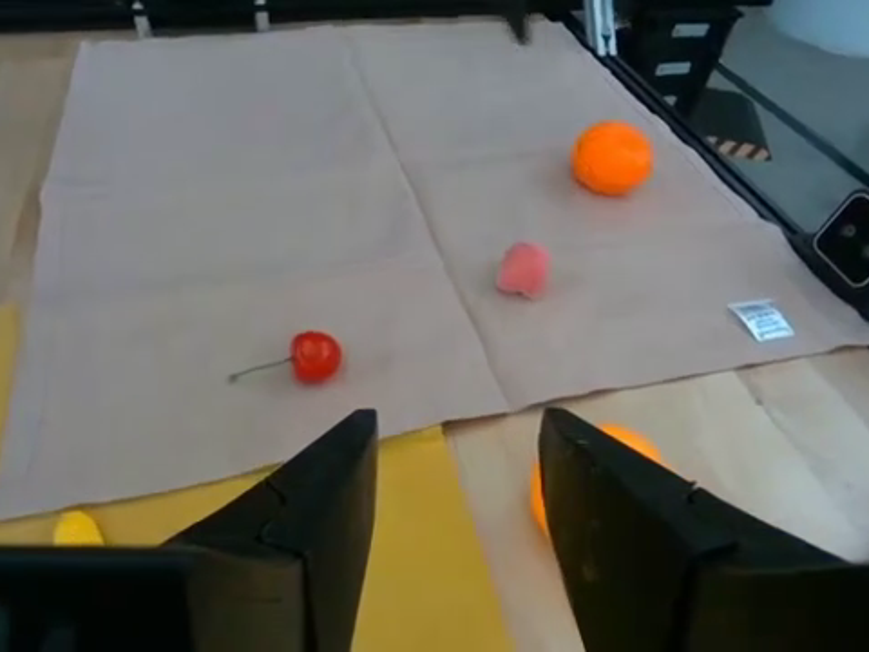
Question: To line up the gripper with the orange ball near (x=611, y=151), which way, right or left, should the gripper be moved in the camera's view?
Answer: right

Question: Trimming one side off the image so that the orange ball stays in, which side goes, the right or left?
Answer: left

